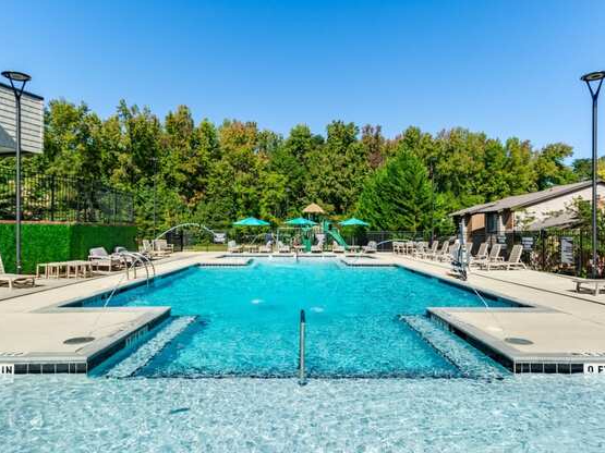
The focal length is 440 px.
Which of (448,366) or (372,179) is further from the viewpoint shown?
(372,179)

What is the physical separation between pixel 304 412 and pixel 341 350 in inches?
98.6

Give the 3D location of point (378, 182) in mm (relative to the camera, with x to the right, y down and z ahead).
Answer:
(6356, -3684, 36385)

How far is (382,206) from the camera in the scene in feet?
116

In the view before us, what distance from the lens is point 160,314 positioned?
25.0 ft

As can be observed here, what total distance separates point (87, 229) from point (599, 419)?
15.9 m

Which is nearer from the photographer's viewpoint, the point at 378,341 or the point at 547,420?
the point at 547,420

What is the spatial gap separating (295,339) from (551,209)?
1006 inches

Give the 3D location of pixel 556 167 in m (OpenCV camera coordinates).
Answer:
(30.73, -7.19, 52.95)

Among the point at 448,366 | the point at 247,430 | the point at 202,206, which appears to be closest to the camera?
the point at 247,430

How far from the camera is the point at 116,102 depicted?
142 feet

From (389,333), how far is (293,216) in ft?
120

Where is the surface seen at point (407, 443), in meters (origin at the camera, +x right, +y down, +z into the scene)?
(0.86, 1.78, 3.57)

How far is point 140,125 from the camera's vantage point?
1664 inches

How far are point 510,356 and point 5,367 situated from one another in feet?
18.6

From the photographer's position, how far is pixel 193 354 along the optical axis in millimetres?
6225

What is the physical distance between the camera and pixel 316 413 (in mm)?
4079

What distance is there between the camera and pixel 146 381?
191 inches

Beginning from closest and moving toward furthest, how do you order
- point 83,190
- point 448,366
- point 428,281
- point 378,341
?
point 448,366, point 378,341, point 428,281, point 83,190

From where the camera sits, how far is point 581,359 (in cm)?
496

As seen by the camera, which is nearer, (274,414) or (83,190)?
(274,414)

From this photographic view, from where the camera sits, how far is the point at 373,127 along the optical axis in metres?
54.5

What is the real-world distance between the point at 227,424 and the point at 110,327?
3.49 meters
